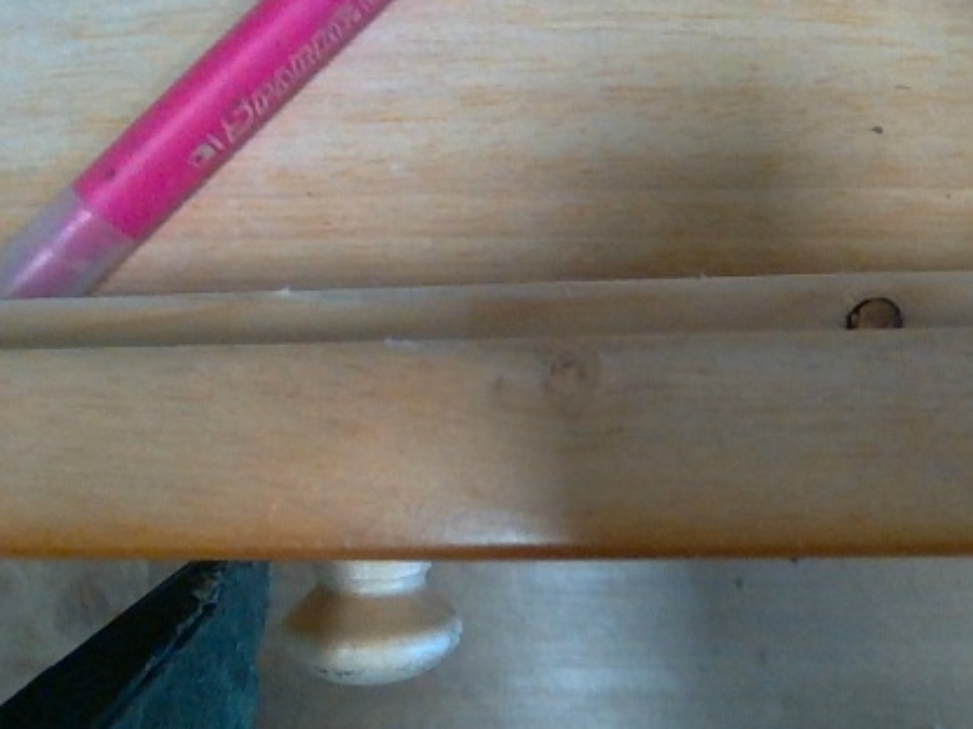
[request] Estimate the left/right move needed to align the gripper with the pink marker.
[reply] Left 5.7 cm.
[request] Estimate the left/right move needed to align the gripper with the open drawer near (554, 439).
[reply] Left 0.8 cm.
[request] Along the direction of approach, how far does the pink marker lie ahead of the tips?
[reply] Around 7.5 cm.
